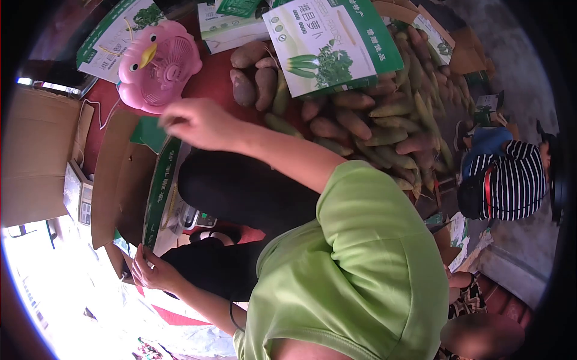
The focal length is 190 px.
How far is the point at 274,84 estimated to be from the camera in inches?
24.65

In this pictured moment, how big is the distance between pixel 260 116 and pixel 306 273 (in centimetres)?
60.1

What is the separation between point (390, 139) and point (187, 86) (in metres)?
0.825

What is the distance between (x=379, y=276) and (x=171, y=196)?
41.3cm

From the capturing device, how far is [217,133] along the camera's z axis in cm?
23.0

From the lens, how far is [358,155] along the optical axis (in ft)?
2.363

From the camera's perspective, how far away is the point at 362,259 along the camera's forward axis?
0.154 meters

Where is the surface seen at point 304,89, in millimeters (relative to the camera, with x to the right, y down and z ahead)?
(60, -259, 487)

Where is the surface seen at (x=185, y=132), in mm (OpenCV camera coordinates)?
(-136, -65, 224)

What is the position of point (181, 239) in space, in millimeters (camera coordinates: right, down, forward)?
(-474, 281, 729)

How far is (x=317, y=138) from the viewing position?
687mm

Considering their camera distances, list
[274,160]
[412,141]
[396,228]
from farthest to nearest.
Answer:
[412,141]
[274,160]
[396,228]

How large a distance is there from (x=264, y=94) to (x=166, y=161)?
0.456 metres

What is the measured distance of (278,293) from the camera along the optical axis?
23.1cm

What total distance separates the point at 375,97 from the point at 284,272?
668 millimetres

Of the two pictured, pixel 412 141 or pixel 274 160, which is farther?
pixel 412 141

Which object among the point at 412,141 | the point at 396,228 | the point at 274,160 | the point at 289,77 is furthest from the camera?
the point at 412,141

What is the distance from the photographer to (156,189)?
0.279 meters

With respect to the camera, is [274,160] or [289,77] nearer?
[274,160]

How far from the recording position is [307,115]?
656mm

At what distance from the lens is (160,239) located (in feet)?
1.223

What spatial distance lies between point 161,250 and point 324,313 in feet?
1.418

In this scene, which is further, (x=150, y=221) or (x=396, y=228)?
(x=150, y=221)
